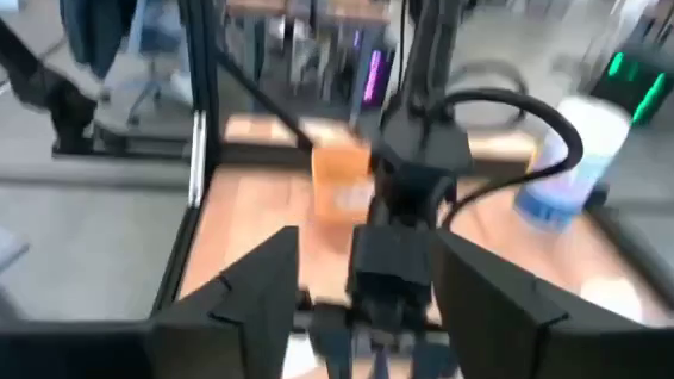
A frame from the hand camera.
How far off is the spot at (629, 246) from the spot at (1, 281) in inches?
~74.0 in
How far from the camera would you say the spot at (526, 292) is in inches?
~2.7 in
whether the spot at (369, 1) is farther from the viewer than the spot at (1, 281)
yep
